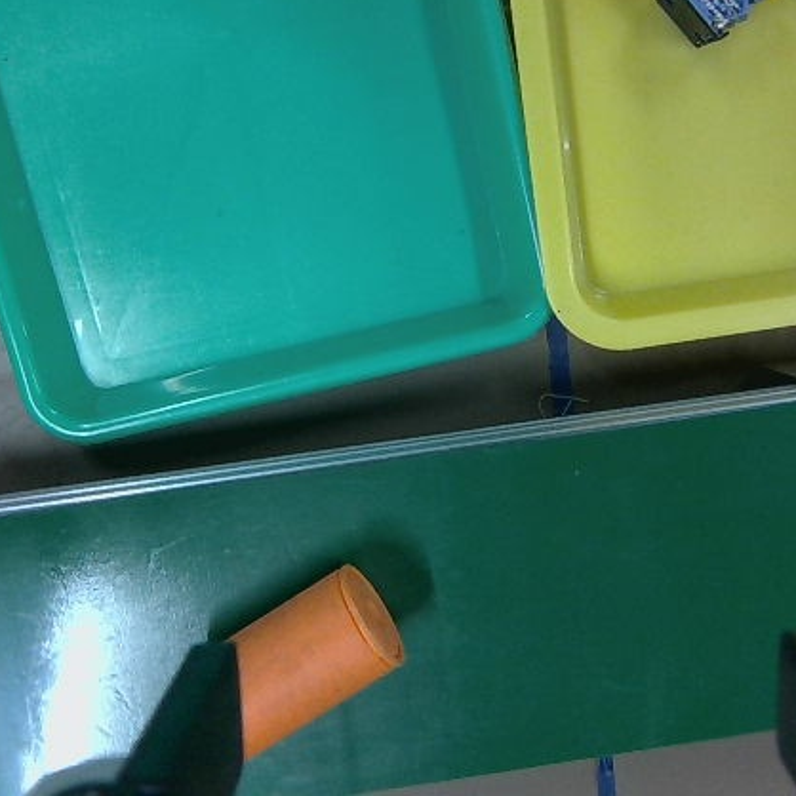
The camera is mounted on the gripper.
**Distance between end-effector fingertips and the orange cylinder at <330, 642>?**
20.9 cm, roughly.

